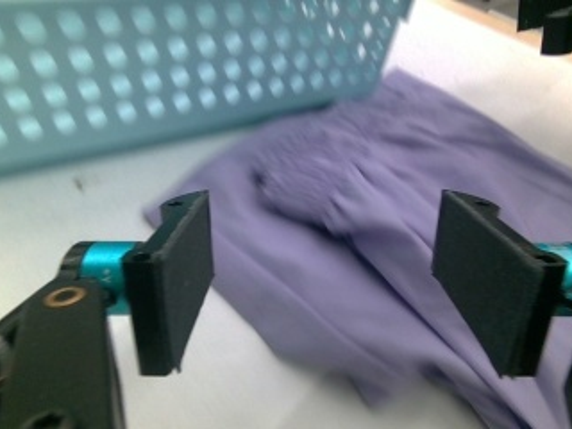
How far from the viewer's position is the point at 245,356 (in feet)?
0.517

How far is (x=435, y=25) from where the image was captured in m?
0.453

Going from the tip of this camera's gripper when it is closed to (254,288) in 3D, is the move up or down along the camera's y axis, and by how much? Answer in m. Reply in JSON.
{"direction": "down", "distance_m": 0.027}

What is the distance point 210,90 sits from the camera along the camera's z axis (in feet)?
0.733

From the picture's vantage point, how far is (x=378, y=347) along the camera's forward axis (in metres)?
0.154

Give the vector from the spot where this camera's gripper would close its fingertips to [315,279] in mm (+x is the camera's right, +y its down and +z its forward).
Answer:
(2, 23, 61)

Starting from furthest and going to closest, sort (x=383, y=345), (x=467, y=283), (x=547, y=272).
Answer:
(x=383, y=345) > (x=467, y=283) > (x=547, y=272)

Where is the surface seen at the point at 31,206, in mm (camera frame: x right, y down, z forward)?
(-126, -4, 191)

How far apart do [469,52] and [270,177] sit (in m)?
0.336

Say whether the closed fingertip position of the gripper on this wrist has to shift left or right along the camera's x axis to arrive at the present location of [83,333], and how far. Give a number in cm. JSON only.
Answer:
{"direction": "left", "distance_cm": 4.1}

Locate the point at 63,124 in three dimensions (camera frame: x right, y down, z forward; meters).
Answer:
(-0.113, -0.046, 0.196)

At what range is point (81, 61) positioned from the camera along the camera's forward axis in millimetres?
179

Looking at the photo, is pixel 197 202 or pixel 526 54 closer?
pixel 197 202

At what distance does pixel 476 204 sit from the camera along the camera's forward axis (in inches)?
3.76

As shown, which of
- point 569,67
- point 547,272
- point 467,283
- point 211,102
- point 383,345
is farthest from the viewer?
point 569,67

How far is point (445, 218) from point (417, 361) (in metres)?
0.078

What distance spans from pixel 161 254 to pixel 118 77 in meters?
0.156

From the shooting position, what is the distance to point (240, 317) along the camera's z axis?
16.9cm

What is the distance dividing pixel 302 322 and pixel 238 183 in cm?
8.6

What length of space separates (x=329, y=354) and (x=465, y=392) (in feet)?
0.183

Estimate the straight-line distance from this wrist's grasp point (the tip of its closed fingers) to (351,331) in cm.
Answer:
6.4

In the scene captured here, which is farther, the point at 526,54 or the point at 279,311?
the point at 526,54

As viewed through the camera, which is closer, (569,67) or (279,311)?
(279,311)

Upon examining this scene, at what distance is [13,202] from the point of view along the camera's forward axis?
19.1 cm

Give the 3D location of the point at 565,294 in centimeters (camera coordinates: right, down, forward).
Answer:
(5.5, 1.6, 7.5)

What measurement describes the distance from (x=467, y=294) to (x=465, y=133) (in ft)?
0.700

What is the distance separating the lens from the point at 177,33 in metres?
0.192
